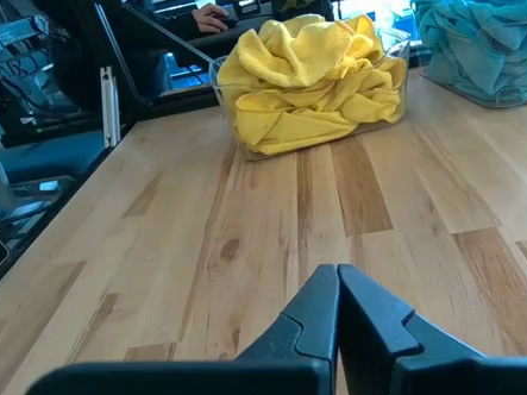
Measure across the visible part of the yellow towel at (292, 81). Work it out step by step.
Actual size ≈ 21.4 cm
Opposite edges: (225, 101), (382, 56)
Size in the image = √((382 − 225)² + (101 − 56)²) = 163 px
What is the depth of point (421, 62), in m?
0.71
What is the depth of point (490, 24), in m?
0.45
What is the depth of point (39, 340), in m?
0.32
